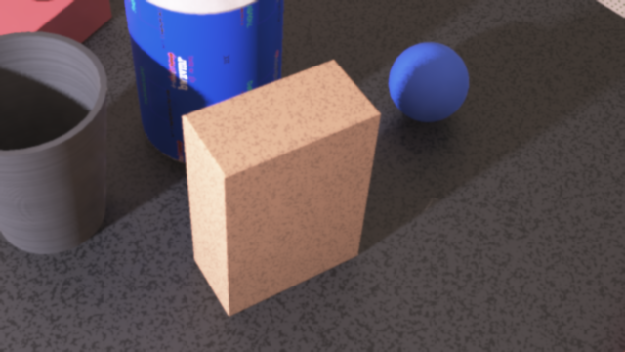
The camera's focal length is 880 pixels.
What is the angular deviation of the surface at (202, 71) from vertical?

Roughly 0 deg

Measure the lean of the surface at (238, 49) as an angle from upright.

Roughly 0 deg

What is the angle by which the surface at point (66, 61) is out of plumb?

Roughly 8 deg

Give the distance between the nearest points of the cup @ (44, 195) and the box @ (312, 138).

Roughly 40 mm

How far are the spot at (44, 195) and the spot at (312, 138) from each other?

Roughly 122 mm

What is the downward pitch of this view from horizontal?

Roughly 50 deg

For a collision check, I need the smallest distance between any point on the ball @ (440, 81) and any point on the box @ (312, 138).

Roughly 69 mm

